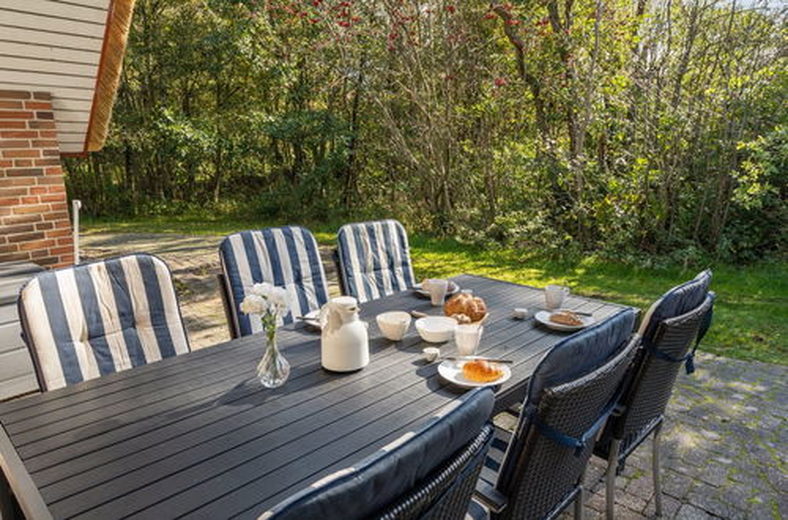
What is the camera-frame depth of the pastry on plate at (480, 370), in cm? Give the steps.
Edge pixels: (461, 371), (502, 371)
Real size across the line of sight ≈ 13.9 cm
Size in the image = 502 - 461 = 41 px
Focal length ≈ 480 px
Distance from the camera = focal length * real size / size in the image = 480 * 13.9 / 41 = 162.7 cm
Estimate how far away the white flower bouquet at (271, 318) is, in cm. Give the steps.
Edge pixels: (264, 282), (266, 388)
Real size across the line of sight ≈ 34.9 cm
Size in the image = sqrt((266 - 264)^2 + (388 - 282)^2) = 106 px
Distance from the camera = focal length * real size / size in the image = 480 * 34.9 / 106 = 158.0 cm
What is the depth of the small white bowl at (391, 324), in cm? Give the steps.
Edge pixels: (375, 320), (411, 320)
Real size across the line of sight ≈ 14.5 cm
Size in the image = 411 - 375 = 36 px
Distance from the camera = focal length * real size / size in the image = 480 * 14.5 / 36 = 193.3 cm
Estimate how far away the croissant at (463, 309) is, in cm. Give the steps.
Edge pixels: (443, 307), (487, 307)
Real size across the line of sight ≈ 19.7 cm
Size in the image = 487 - 443 = 44 px
Distance from the camera = focal length * real size / size in the image = 480 * 19.7 / 44 = 214.9 cm
